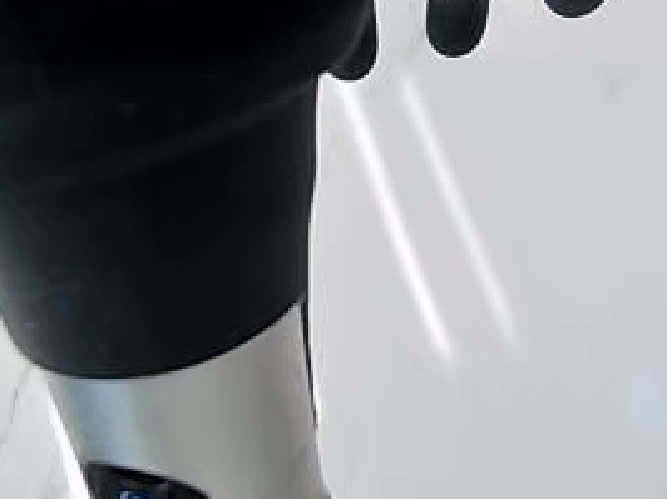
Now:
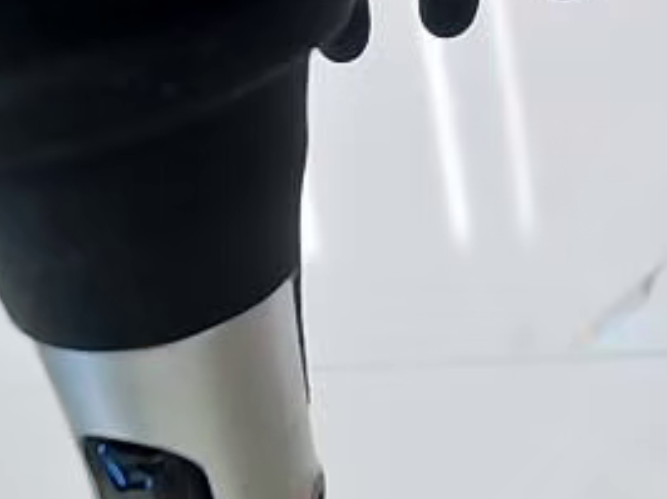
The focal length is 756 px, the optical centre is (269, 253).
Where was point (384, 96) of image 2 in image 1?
[436, 368]
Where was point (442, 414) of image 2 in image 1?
out of view
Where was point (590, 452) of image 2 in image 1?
out of view
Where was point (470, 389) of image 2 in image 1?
out of view
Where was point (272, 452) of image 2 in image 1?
on the gripper
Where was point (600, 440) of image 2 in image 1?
out of view
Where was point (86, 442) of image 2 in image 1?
on the gripper
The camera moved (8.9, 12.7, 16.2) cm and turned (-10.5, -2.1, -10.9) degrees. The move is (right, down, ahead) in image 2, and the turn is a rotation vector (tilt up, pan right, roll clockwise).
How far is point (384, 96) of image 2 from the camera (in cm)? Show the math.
Same point in image 1: (436, 368)
Lens distortion: small
With the camera's turn undone = (436, 368) rotated by (10.5, 2.1, 10.9) degrees = (451, 262)
Disparity in y = 262 - 96 = 166 px
Pixels from centre = 262 - 253 = 9 px
Depth = (focal length · move down - pixels from centre · move ahead) / disparity = (756 · 12.7 - 9 · 16.2) / 166 = (9601.2 - 145.8) / 166 = 9455.4 / 166 = 57.0 cm
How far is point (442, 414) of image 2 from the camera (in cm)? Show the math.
Same point in image 1: out of view, so can't triangulate
Depth ≈ 55.2 cm
